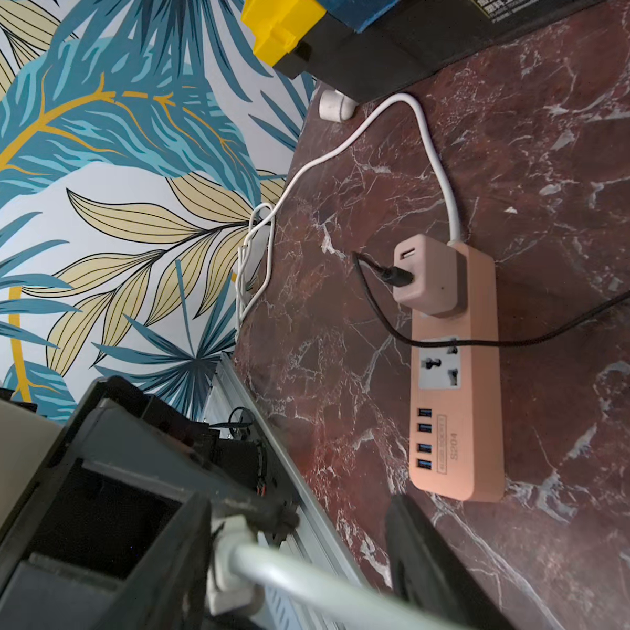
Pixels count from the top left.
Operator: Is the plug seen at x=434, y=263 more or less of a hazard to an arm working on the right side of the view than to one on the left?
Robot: More.
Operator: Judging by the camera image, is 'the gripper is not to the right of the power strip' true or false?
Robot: True.
